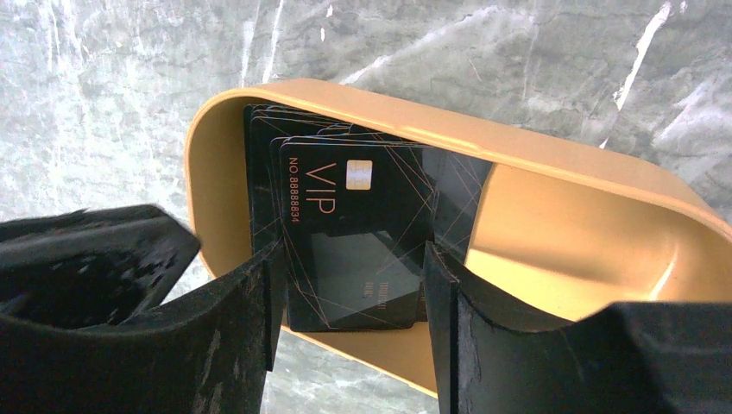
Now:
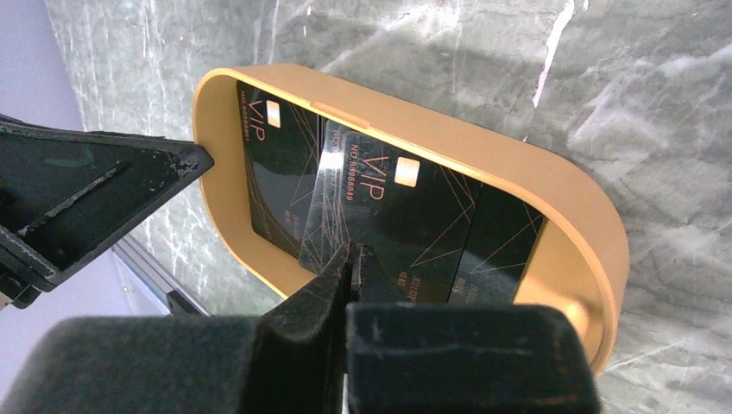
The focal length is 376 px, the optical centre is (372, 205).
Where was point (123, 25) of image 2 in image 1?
[10, 28]
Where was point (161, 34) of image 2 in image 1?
[83, 40]
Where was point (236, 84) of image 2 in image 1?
[250, 100]
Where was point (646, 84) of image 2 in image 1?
out of view
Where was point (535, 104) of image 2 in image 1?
[619, 107]
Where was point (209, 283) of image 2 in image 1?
hidden
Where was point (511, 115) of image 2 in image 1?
[591, 118]
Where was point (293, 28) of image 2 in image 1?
[306, 31]
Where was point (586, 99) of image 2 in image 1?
[676, 99]
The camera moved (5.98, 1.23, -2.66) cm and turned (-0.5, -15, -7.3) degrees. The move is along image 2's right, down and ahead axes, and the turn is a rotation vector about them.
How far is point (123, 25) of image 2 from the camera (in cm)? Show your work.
Same point in image 1: (10, 28)
Lens distortion: small
With the camera's turn undone = (10, 28) rotated by (0.5, 15, 7.3) degrees = (183, 23)
Disparity in x = 183 - 123 = 60 px
Pixels from centre = 183 - 372 = -189 px
Depth = (focal length * move right - pixels from centre * move ahead) / disparity = (376 * 5.98 - (-189) * (-2.66)) / 60 = (2248.48 - 502.74) / 60 = 1745.74 / 60 = 29.1 cm
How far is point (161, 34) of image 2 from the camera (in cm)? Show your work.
Same point in image 1: (83, 40)
Lens distortion: small
With the camera's turn undone = (83, 40) rotated by (0.5, 15, 7.3) degrees = (234, 34)
Disparity in x = 234 - 161 = 73 px
Pixels from centre = 234 - 372 = -138 px
Depth = (focal length * move right - pixels from centre * move ahead) / disparity = (376 * 5.98 - (-138) * (-2.66)) / 73 = (2248.48 - 367.08) / 73 = 1881.4 / 73 = 25.8 cm
